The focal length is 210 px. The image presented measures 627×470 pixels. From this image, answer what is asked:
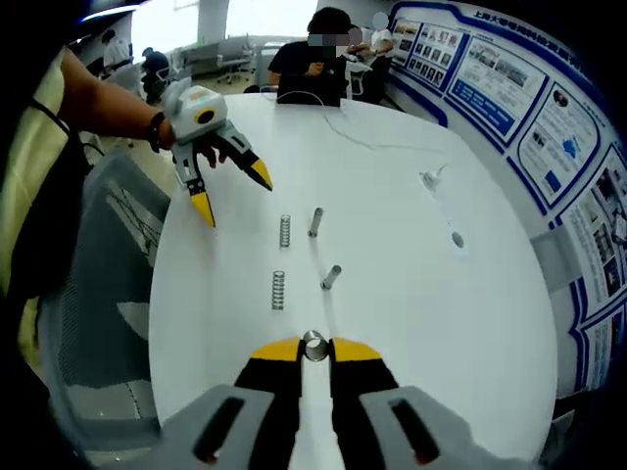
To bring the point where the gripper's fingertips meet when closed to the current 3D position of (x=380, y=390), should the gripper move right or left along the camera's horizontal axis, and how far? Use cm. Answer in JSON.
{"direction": "right", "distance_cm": 1.8}

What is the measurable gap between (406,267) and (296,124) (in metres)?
0.469

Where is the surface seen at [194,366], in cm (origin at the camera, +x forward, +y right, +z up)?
(19.7, -16.0, -16.4)

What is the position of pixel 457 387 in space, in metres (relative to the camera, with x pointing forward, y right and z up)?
(0.228, 0.243, -0.254)

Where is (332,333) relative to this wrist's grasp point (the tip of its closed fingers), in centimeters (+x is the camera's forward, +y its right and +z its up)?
(13.2, 1.7, -6.2)

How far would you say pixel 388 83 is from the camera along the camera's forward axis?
295.5cm

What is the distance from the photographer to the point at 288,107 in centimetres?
57.9

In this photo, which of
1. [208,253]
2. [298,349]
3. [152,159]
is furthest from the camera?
[152,159]

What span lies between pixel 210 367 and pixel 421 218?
46.6 cm

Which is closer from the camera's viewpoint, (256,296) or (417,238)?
(256,296)

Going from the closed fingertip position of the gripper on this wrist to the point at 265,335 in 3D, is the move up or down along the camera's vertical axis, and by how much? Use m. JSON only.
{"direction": "down", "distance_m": 0.060}

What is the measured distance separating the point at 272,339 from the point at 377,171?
41.6 cm

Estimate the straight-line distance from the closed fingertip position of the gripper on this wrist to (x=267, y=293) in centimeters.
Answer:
16.3

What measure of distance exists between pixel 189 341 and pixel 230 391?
0.759ft

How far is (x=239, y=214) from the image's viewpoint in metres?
0.329

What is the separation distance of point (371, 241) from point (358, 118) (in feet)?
1.634

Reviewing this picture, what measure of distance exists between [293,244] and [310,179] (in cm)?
15.3

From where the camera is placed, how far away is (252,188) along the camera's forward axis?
1.193 ft

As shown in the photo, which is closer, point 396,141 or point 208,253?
point 208,253

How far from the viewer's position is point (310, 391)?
0.697 ft

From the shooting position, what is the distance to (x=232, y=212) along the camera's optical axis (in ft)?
1.076

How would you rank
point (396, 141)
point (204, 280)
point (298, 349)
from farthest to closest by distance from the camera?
point (396, 141)
point (204, 280)
point (298, 349)

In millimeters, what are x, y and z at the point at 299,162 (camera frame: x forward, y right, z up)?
(424, -39, 173)

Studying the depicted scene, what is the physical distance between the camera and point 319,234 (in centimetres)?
33.6

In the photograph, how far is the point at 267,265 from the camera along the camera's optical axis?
0.292m

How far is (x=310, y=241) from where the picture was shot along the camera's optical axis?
0.327 meters

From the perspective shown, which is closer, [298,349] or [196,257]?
[298,349]
